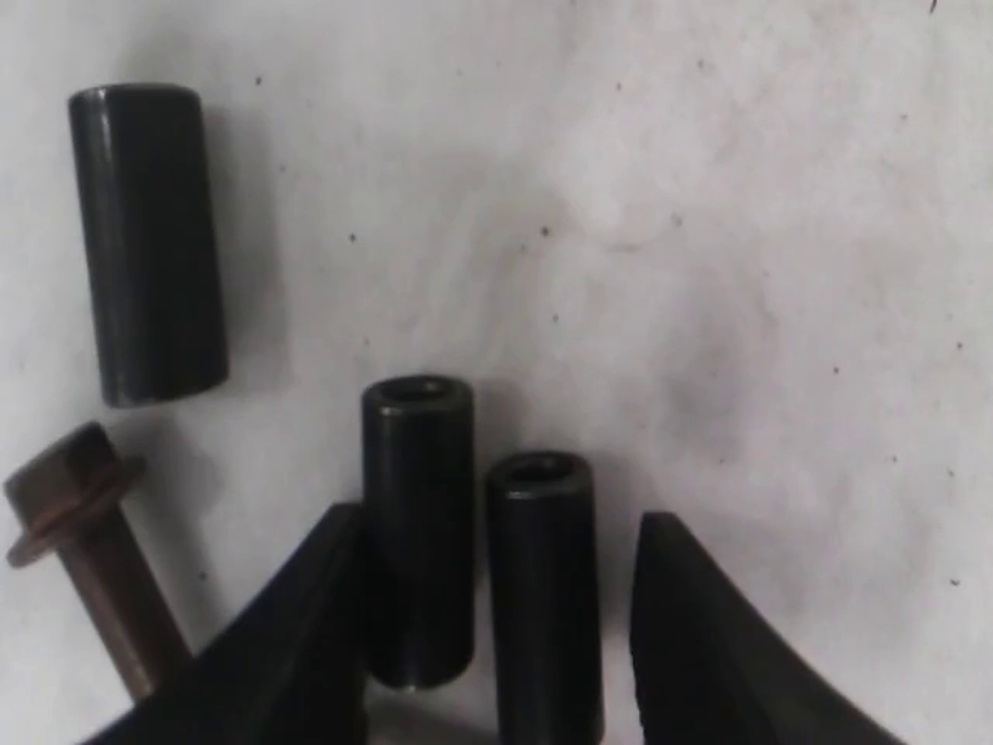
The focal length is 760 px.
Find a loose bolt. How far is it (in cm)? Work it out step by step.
Position in the image: (78, 544)
Edges: (56, 442), (116, 670)
Apparent span = √((116 − 56)² + (670 − 442)²) = 236 px
Actual span ≈ 3.1 cm
Depth = focal length × actual span / apparent span = 760 × 3.1 / 236 = 10.0 cm
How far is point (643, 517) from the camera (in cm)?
11.5
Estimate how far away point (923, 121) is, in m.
0.115
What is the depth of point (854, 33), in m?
0.112
